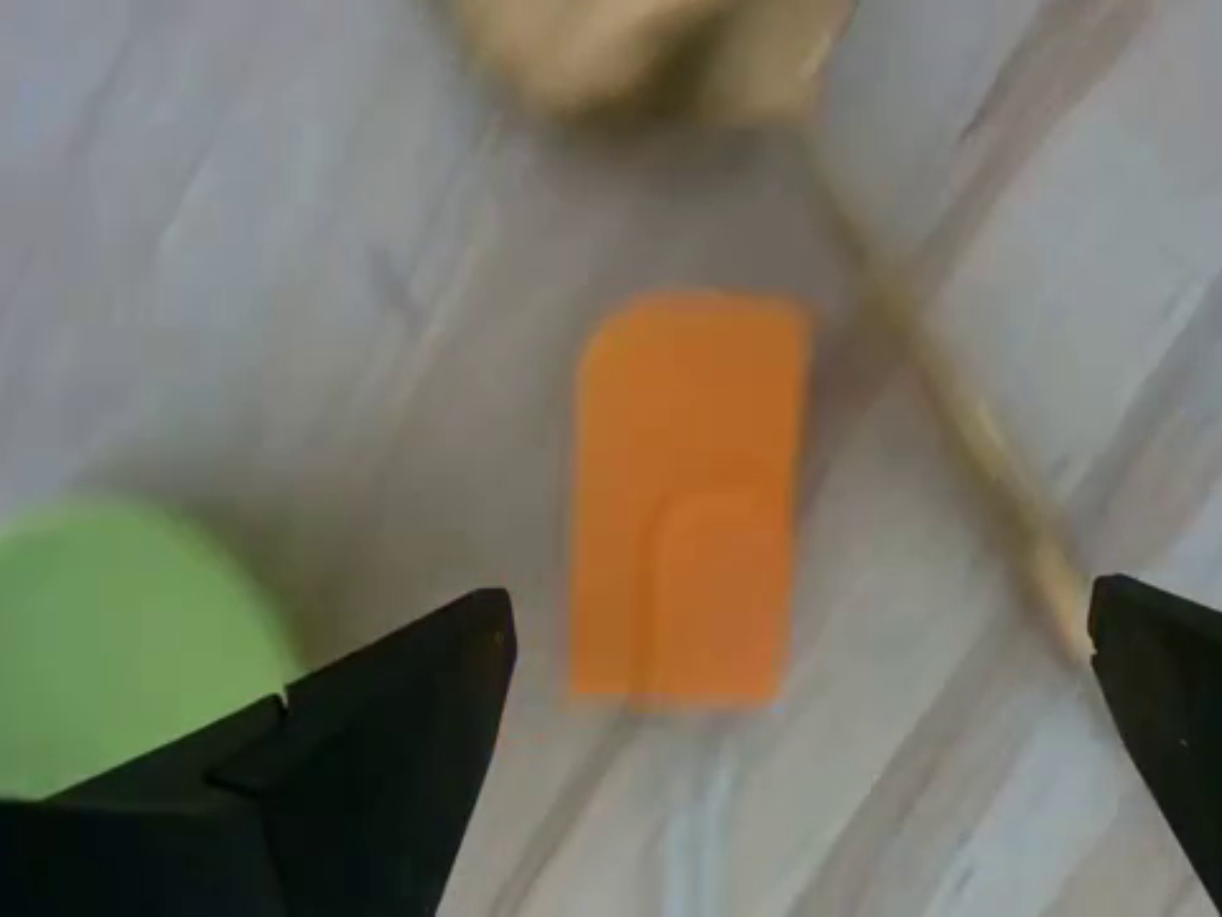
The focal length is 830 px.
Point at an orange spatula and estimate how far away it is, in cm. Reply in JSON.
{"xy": [691, 495], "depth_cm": 11.7}
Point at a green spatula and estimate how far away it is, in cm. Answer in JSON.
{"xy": [87, 640], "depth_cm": 10.3}
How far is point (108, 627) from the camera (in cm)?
10.3
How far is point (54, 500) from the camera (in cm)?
10.8
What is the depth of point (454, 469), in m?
0.116
